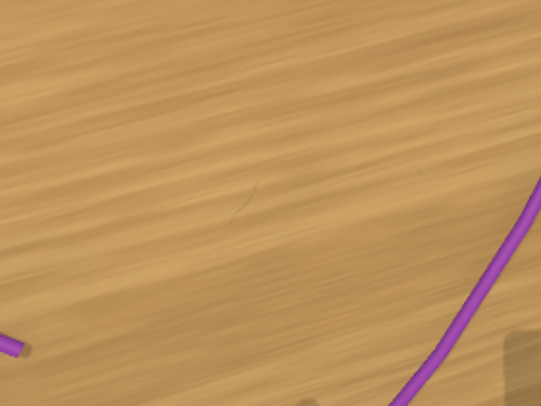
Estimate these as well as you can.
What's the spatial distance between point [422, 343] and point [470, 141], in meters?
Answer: 0.088 m
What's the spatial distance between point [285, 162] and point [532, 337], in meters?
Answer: 0.133 m
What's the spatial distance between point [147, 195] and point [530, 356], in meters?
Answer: 0.176 m
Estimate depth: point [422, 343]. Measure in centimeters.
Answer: 29.4 cm
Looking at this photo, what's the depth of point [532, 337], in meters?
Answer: 0.296 m
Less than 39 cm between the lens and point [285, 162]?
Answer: Yes
